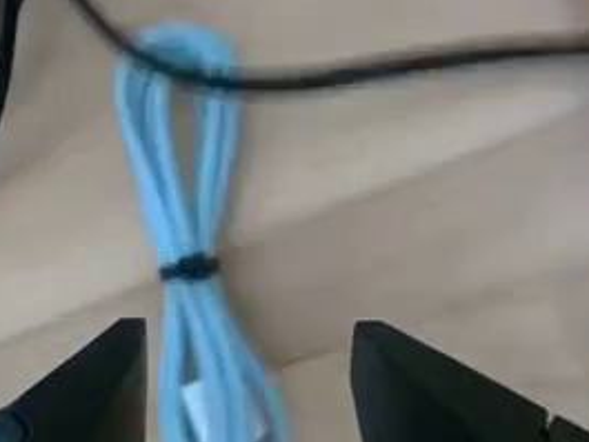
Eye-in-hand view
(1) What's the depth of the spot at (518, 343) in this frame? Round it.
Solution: Around 16 centimeters.
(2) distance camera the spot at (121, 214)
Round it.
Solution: Around 17 centimeters.
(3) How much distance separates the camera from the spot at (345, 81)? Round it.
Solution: Around 17 centimeters.
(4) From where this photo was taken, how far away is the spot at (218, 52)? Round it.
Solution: Around 16 centimeters.
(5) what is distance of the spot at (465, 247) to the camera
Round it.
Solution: Around 16 centimeters.
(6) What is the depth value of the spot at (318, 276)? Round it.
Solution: Around 16 centimeters.
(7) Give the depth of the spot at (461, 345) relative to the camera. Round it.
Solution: Around 16 centimeters.
